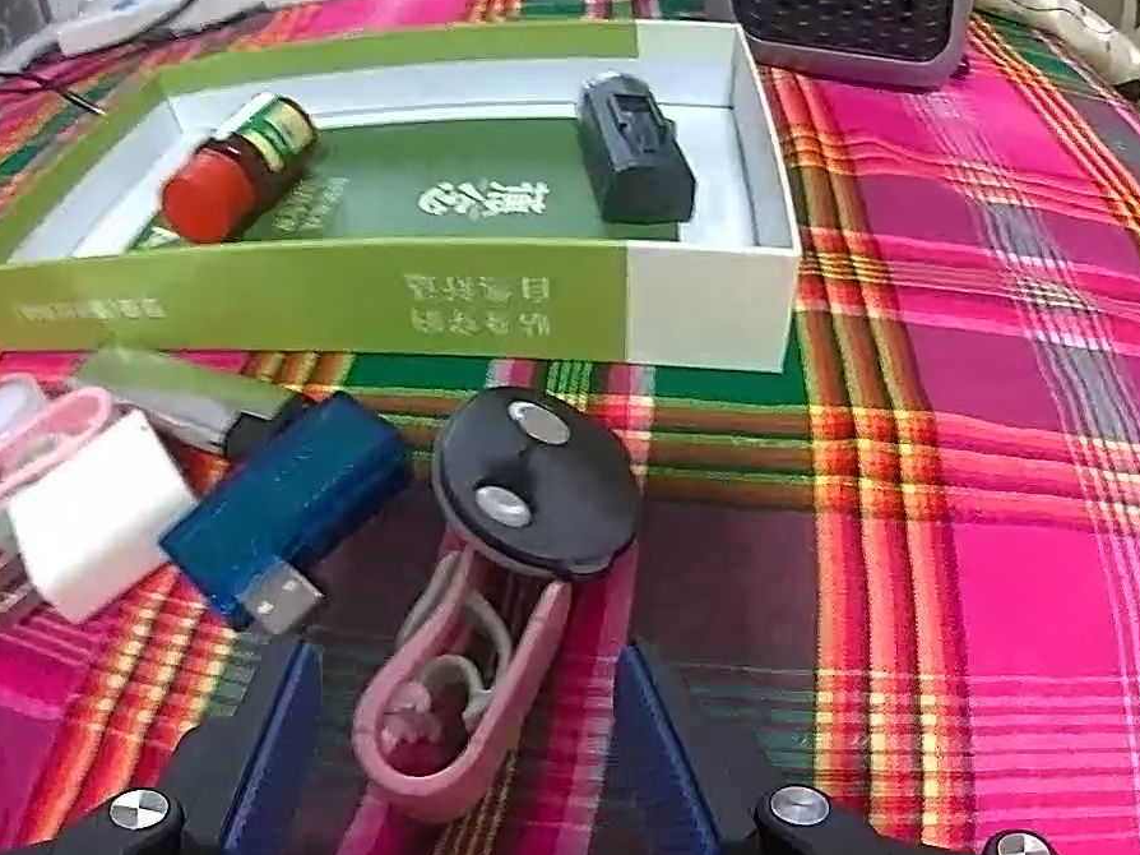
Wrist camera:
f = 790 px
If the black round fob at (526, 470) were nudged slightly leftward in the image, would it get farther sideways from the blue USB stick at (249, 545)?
no
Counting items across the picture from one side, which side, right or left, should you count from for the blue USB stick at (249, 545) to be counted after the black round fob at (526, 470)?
right
